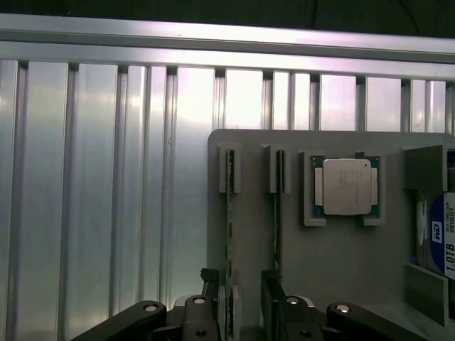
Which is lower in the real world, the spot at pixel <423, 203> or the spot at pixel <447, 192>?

The spot at pixel <423, 203>.

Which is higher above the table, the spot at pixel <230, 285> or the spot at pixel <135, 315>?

The spot at pixel <135, 315>.

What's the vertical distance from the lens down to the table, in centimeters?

Roughly 22.9 cm.

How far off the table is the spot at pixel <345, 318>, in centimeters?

Roughly 14.0 cm.

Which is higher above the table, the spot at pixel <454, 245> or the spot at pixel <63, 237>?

The spot at pixel <454, 245>.

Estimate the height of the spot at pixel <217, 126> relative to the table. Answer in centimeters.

Roughly 0.0 cm.

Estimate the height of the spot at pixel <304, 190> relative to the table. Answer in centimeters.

Roughly 1.8 cm.

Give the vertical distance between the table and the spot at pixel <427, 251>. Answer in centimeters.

Roughly 2.5 cm.

